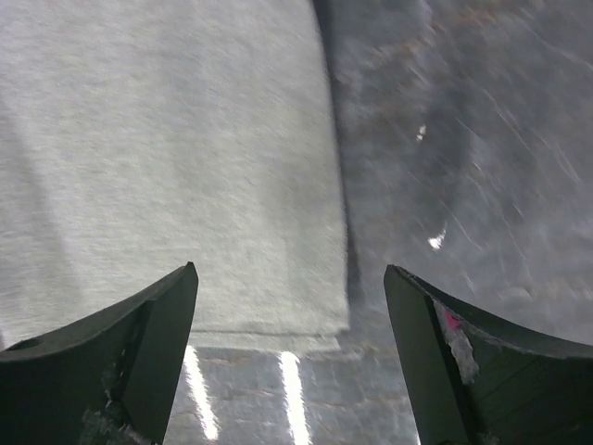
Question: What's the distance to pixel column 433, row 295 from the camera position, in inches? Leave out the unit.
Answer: 4.2

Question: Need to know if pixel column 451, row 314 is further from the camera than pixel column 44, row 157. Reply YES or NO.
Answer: NO

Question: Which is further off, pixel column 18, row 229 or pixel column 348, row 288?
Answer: pixel column 18, row 229

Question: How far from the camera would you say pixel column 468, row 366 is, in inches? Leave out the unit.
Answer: 3.1

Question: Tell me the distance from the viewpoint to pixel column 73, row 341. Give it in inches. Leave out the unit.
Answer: 3.0

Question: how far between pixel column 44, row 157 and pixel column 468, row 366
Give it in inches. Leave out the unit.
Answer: 9.6

